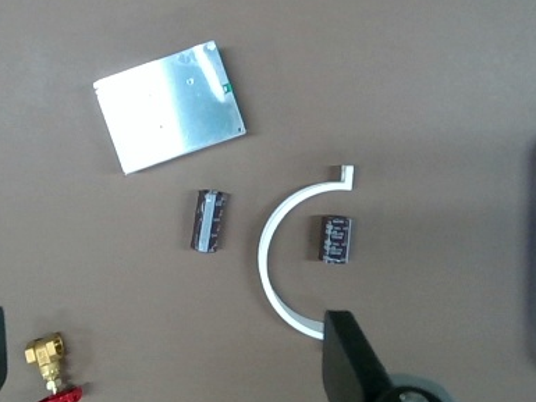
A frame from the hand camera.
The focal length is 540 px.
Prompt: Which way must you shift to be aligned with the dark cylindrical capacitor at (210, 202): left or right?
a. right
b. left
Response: a

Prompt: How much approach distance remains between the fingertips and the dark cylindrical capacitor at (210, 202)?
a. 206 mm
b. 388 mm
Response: b

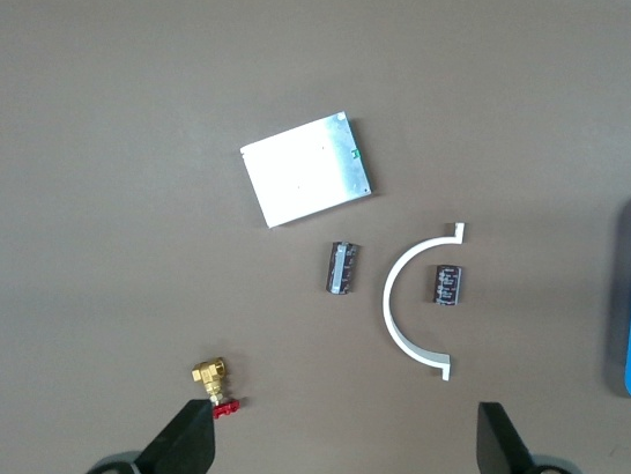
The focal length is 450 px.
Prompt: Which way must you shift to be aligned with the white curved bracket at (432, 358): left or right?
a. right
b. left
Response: a

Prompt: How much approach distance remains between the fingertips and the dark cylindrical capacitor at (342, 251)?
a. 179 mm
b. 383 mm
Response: b

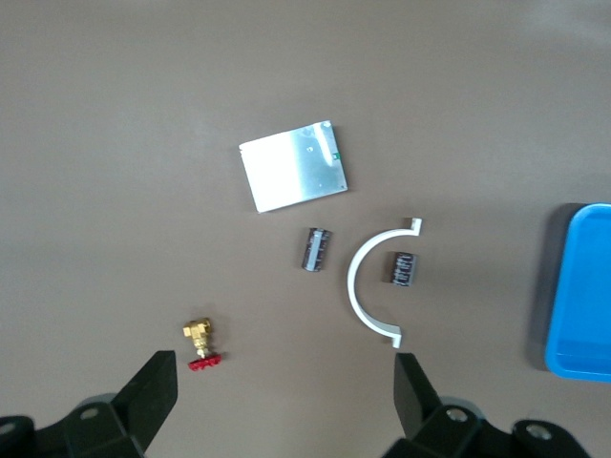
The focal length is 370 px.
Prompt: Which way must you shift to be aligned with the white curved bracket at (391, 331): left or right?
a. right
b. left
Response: a

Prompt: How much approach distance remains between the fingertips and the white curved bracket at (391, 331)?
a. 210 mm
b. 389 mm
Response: b

